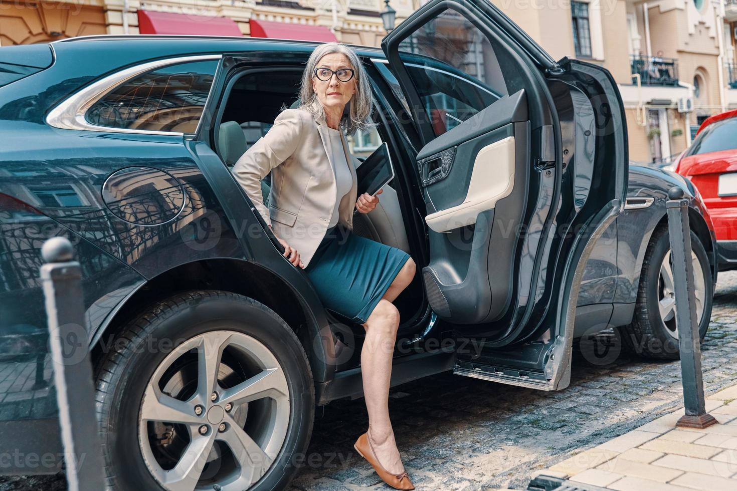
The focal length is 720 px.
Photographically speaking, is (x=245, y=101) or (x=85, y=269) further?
(x=245, y=101)

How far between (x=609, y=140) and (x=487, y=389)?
165 cm

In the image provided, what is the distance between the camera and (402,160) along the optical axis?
3123 mm

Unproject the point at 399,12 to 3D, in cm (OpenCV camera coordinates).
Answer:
(74, -553, 1698)

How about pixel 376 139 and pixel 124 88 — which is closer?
pixel 124 88

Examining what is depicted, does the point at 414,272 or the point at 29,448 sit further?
the point at 414,272

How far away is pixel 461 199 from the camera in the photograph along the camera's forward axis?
9.03 feet

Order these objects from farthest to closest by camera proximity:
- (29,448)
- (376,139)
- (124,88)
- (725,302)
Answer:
(725,302) > (376,139) > (124,88) > (29,448)

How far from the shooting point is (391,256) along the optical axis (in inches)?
111

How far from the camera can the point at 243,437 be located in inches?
92.0

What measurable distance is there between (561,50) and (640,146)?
18.5 ft

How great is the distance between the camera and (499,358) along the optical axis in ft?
9.61

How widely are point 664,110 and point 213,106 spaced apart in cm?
2673

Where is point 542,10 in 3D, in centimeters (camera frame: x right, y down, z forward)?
(524, -706, 2152)

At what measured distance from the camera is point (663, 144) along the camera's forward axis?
26.4 m

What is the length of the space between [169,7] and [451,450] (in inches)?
516

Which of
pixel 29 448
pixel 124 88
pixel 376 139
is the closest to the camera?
pixel 29 448

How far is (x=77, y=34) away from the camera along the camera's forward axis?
42.9 feet

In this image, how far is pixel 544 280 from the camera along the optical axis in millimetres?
2768

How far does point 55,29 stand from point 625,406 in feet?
40.6

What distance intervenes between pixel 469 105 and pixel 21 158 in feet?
5.63

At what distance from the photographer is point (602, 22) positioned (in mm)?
23859

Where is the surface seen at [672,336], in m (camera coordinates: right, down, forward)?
(1.71, 0.51, 4.04)
